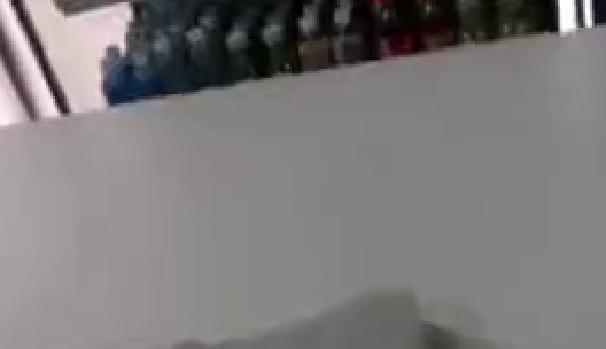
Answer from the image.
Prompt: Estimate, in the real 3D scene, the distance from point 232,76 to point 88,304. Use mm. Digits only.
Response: 1145

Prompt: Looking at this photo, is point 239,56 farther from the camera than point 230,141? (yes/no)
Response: Yes.

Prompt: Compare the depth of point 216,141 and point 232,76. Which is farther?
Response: point 232,76

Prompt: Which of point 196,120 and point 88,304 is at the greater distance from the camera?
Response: point 196,120

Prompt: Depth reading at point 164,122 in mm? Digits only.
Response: 642

